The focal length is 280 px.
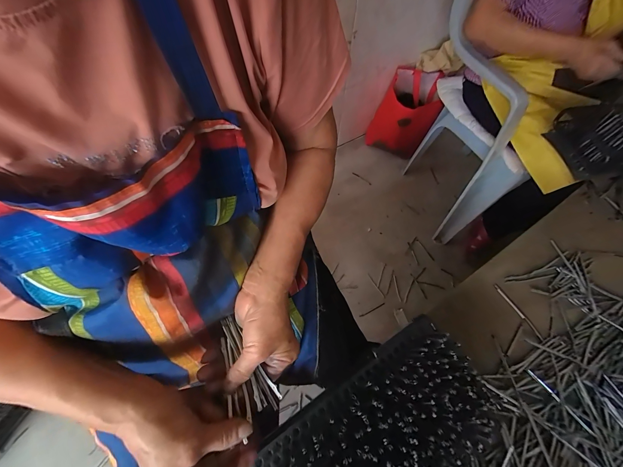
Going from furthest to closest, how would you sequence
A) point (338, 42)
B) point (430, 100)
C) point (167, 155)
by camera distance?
point (430, 100), point (338, 42), point (167, 155)

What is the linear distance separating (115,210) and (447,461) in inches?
14.41

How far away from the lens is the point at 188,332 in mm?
306

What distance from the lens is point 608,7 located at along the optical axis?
0.62 metres

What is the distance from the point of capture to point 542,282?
1.624ft

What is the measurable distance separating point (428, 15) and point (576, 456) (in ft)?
4.07

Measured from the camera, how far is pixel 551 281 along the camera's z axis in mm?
494

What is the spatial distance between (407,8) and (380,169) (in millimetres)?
561

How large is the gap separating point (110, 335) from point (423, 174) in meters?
1.22

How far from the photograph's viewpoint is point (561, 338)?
1.480 feet

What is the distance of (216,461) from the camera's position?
0.27m

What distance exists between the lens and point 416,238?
3.592 feet

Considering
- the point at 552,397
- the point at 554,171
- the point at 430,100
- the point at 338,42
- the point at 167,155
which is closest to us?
the point at 167,155

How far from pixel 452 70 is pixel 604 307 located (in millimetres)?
956

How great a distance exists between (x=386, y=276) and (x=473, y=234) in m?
0.35

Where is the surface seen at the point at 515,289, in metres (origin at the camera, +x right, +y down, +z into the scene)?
(0.356, 0.098, 0.489)

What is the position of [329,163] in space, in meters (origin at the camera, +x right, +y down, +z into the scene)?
(0.024, -0.092, 0.369)

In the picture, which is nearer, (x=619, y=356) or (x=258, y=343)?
(x=258, y=343)

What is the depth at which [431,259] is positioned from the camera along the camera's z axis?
1.05 meters

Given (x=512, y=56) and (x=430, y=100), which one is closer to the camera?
(x=512, y=56)

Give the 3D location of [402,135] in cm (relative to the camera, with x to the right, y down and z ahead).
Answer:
(37.0, -39.5, 113.2)

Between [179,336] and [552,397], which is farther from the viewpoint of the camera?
[552,397]

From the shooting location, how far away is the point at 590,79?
0.62 metres
